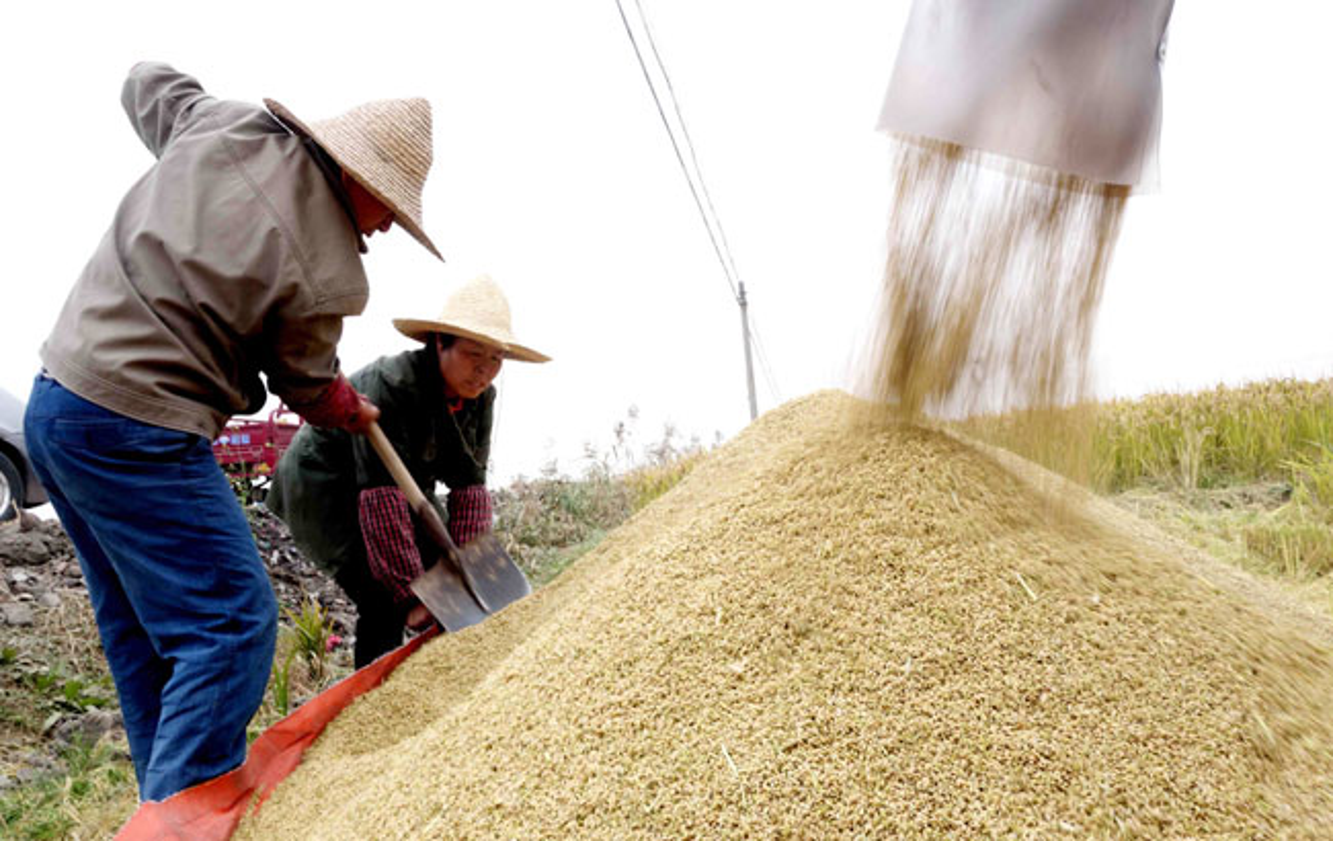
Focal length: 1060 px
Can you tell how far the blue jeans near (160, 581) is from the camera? 180.5 cm
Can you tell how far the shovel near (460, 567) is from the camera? 263.9 cm
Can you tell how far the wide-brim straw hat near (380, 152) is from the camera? 196.7 cm
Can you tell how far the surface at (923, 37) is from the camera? 161.1 cm
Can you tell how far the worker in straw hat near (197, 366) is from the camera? 180.6 cm
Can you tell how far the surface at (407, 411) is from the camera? 265.4 cm
